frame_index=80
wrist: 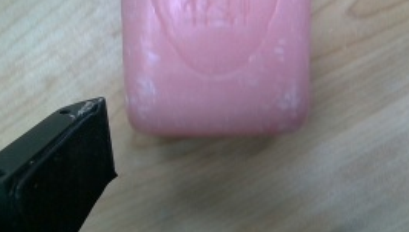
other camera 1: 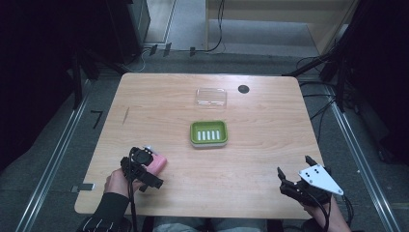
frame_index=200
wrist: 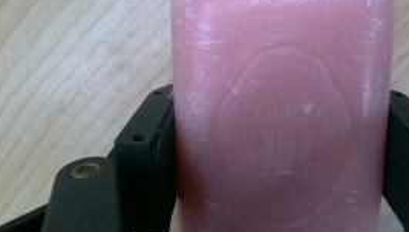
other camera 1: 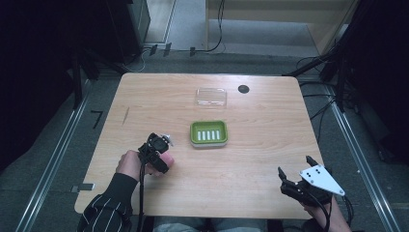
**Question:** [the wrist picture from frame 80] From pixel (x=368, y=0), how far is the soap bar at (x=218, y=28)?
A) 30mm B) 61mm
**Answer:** B) 61mm

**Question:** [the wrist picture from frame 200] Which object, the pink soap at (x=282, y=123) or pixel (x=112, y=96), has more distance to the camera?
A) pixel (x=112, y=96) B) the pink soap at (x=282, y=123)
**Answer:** A) pixel (x=112, y=96)

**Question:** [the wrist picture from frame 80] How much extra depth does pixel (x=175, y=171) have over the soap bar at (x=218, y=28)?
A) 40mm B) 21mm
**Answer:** A) 40mm

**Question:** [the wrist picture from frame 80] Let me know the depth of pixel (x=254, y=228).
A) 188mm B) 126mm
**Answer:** B) 126mm

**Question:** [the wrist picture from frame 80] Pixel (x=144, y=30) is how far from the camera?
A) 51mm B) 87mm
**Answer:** B) 87mm

